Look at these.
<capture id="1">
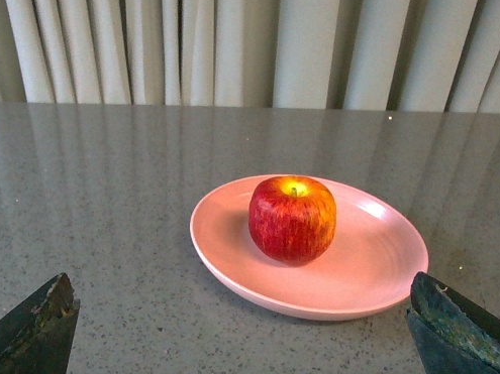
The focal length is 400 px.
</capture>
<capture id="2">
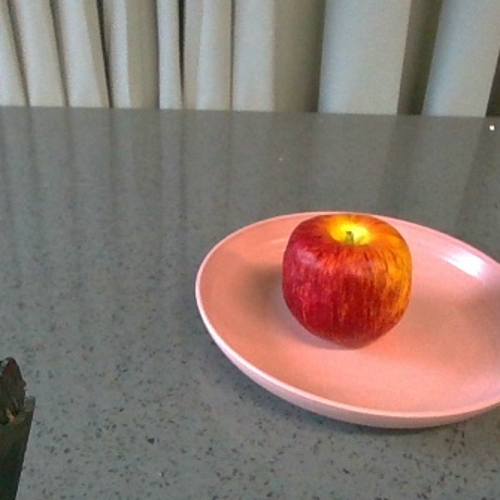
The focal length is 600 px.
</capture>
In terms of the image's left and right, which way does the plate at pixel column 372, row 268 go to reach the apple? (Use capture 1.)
Left.
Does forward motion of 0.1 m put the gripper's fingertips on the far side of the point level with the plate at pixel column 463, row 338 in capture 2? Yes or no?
No.
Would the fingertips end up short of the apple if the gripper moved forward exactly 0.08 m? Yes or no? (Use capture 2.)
Yes.
